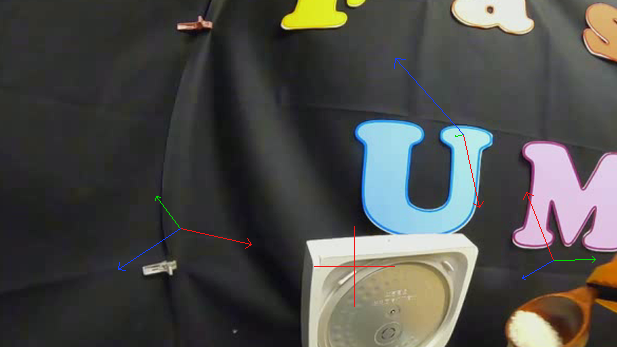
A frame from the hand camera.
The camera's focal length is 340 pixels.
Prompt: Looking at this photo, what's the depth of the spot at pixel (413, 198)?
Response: 74.8 centimetres

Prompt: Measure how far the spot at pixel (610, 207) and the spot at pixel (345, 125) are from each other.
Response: 74.2 centimetres

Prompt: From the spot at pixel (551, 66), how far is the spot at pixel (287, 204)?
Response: 80.2 centimetres

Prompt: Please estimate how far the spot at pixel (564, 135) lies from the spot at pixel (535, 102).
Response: 12.2 centimetres

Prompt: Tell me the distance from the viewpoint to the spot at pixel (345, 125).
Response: 79.9 centimetres

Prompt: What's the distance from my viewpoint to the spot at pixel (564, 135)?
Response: 66.9 centimetres

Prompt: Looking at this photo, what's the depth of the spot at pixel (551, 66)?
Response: 69.0 centimetres

